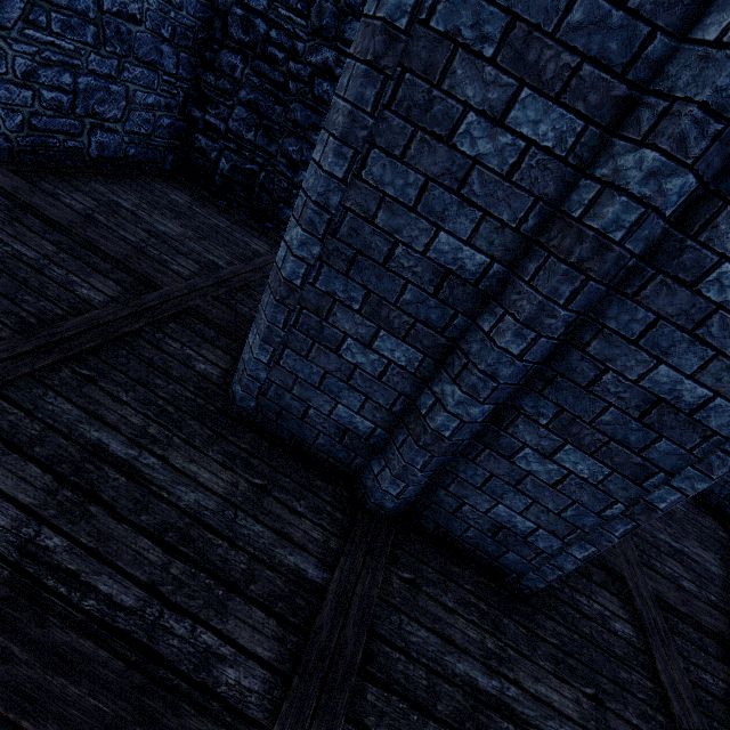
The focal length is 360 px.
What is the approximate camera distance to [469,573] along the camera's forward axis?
3115 mm

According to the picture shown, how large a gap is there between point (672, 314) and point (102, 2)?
7.15 m

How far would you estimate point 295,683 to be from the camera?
2.00 meters

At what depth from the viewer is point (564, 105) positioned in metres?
1.76

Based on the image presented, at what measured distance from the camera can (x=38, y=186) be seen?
4.59 m

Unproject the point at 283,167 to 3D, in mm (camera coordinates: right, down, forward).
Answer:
(-1513, -3670, 6770)

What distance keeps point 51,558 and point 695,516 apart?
27.2 ft

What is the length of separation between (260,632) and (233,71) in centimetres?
794

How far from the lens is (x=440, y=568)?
9.91ft

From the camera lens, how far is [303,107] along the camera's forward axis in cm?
629

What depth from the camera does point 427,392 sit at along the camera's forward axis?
103 inches

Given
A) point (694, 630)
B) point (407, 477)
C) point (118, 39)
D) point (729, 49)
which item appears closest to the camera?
point (729, 49)

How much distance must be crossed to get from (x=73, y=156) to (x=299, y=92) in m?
3.65

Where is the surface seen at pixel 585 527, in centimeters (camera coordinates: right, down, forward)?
(167, 123, 275)

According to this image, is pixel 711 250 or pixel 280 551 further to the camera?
pixel 280 551

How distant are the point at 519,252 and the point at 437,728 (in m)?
2.84

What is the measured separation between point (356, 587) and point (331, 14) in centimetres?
776

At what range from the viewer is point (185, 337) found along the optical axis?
3.74m

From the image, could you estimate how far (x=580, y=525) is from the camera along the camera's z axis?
276cm

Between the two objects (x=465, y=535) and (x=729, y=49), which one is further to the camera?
(x=465, y=535)

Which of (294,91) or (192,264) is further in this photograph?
(294,91)

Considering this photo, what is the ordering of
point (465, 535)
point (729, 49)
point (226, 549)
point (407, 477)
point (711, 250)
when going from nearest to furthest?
point (729, 49) → point (711, 250) → point (226, 549) → point (407, 477) → point (465, 535)

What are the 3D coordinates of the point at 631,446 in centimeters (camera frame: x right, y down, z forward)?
(174, 53, 239)
